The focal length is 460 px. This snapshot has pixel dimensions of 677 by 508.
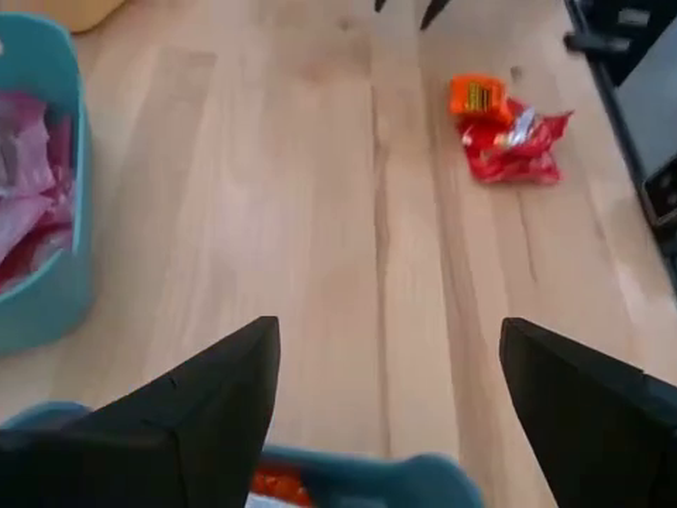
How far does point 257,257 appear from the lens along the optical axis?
31.8cm

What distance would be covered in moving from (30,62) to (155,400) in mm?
343

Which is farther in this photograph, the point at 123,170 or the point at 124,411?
the point at 123,170

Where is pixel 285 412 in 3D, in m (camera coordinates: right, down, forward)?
(-0.031, 0.093, 0.269)

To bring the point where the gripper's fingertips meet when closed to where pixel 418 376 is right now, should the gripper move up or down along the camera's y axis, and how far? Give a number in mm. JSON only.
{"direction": "down", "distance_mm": 57}

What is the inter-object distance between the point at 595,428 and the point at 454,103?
36.3 centimetres

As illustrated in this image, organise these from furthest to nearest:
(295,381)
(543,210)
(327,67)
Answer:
1. (327,67)
2. (543,210)
3. (295,381)

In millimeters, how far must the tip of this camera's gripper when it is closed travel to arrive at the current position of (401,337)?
196

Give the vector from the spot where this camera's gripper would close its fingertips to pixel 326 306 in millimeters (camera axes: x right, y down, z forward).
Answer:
(-23, 15, 196)

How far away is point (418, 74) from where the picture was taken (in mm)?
437

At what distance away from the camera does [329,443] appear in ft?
0.86

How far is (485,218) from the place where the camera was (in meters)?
0.36

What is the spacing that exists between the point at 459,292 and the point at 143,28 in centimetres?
36.7

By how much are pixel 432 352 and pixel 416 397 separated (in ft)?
0.10

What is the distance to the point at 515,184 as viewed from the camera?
0.38 metres

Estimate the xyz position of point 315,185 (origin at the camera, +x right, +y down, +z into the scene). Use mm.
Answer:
(-18, -53, 355)

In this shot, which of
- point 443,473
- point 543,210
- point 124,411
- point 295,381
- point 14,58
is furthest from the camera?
point 543,210

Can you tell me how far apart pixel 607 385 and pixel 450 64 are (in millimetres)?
440

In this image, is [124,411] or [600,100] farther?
[600,100]

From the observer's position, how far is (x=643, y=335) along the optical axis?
320 millimetres

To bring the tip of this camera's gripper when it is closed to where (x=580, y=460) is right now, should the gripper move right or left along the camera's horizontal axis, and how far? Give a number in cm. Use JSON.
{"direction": "right", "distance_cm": 2.7}

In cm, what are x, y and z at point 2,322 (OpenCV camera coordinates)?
(-16.0, 3.3, 22.2)

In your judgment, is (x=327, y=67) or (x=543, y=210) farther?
(x=327, y=67)

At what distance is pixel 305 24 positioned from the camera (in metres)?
0.46

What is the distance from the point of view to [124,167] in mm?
345

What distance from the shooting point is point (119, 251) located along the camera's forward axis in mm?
310

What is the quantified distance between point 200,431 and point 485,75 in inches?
18.28
